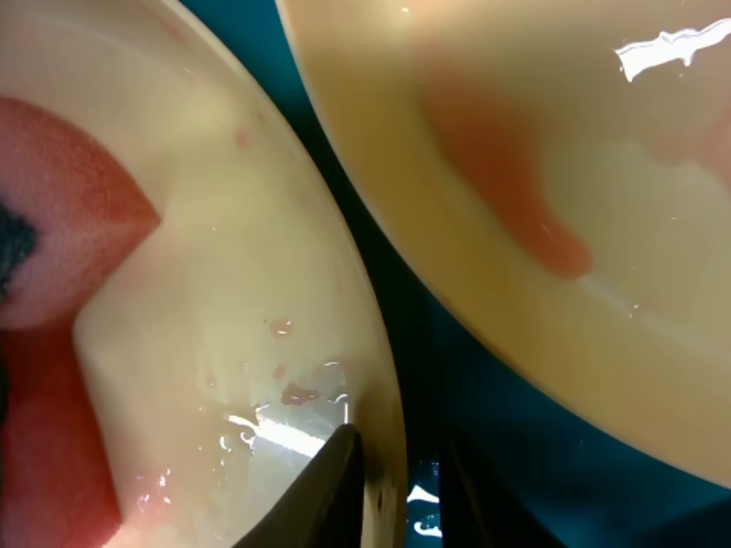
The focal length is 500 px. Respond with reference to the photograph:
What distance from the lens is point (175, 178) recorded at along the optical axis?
98 mm

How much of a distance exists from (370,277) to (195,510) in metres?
0.066

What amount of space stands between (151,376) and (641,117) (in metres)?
0.105

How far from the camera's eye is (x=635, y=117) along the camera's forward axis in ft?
0.245

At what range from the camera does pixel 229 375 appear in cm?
10.2

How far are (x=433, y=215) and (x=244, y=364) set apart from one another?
0.048m

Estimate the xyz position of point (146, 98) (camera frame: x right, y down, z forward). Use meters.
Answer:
(-0.041, -0.033, 0.096)

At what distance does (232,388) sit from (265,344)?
13 millimetres

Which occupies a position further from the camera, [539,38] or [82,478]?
[82,478]

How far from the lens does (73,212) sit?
0.088 m

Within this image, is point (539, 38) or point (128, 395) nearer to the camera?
point (539, 38)

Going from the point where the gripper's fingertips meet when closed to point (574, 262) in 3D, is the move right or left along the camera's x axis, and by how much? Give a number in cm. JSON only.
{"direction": "right", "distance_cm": 3.0}

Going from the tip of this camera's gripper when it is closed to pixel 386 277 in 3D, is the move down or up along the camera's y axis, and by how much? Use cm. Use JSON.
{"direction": "up", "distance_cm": 3.4}

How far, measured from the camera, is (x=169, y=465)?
0.110 m

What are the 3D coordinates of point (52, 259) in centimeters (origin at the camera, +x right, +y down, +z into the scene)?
(-5.4, -0.3, 8.8)

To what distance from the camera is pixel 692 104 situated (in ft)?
0.237

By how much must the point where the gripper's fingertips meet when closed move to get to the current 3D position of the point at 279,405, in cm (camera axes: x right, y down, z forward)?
(-2.3, -0.8, 0.5)

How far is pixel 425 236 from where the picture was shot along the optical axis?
8.5 centimetres

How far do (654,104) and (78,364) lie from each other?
121 mm

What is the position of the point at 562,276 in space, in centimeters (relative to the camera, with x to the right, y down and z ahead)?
(3.4, 0.0, 8.4)

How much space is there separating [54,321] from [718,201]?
125mm

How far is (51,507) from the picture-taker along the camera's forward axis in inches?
3.84

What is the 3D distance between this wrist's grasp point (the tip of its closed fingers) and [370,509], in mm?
13

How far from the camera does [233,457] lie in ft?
0.344

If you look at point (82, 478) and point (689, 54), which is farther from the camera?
point (82, 478)
